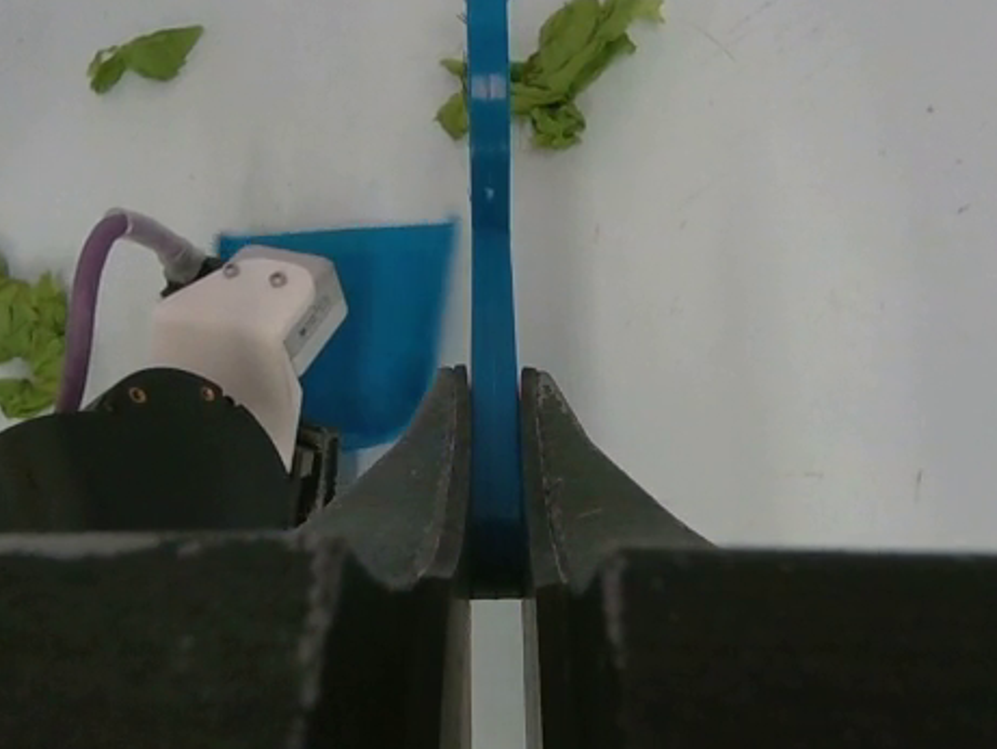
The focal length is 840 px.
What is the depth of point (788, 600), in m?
0.032
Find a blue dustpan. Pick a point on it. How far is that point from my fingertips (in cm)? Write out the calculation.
Where the fingertips would meet: pixel (491, 373), depth ≈ 14.9 cm
Blue dustpan: pixel (370, 375), depth ≈ 40.0 cm
Ahead = object depth - fingertip depth = 40.0 - 14.9 = 25.1 cm
Right of the fingertips ≈ -5.9 cm
Down from the fingertips ≈ 2.9 cm
Distance = √(ahead² + right² + down²) = √(25.1² + (-5.9)² + 2.9²) = 25.9 cm
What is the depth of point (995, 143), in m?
0.366
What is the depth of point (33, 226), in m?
0.472
